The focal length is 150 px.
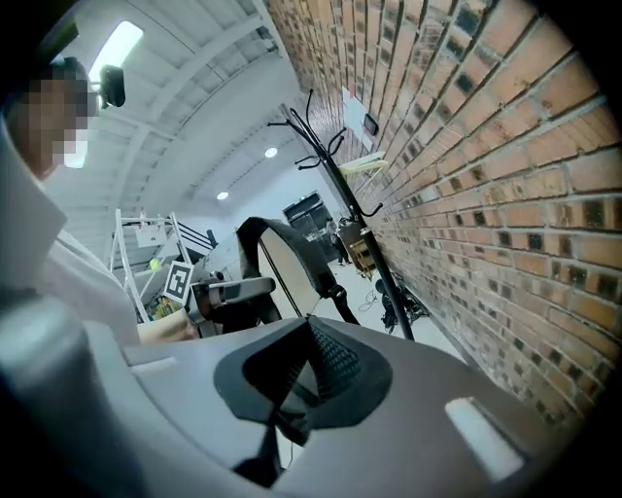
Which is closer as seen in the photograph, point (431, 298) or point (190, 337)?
point (190, 337)

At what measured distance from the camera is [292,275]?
95.11 inches

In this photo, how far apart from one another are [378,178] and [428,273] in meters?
0.72

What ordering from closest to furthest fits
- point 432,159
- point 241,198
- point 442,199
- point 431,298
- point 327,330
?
1. point 327,330
2. point 432,159
3. point 442,199
4. point 431,298
5. point 241,198

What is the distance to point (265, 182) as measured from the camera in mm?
5904

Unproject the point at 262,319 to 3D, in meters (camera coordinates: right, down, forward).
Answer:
(-0.088, 0.131, 0.242)

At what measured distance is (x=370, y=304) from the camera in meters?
1.80

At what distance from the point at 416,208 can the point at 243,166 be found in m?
6.78

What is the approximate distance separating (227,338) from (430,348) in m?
0.10

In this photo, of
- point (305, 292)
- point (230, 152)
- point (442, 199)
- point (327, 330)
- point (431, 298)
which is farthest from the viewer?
point (230, 152)

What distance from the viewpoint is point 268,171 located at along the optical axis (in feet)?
19.17

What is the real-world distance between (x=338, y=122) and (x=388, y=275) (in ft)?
3.64

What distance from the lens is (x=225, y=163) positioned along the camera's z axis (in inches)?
192.99

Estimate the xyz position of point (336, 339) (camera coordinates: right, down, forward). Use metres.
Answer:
(0.014, 0.054, 0.077)

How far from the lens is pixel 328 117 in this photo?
1.02 meters

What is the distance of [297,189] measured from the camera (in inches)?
229.29

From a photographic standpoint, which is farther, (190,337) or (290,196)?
(290,196)

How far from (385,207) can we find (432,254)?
1.752ft

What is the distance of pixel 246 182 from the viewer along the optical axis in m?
5.97

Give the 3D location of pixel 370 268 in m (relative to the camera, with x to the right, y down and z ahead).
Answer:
(0.833, 0.311, 1.985)

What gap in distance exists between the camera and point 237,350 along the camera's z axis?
5.5 cm

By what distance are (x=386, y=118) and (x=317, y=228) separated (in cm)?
543.7

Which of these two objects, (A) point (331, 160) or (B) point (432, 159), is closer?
(B) point (432, 159)
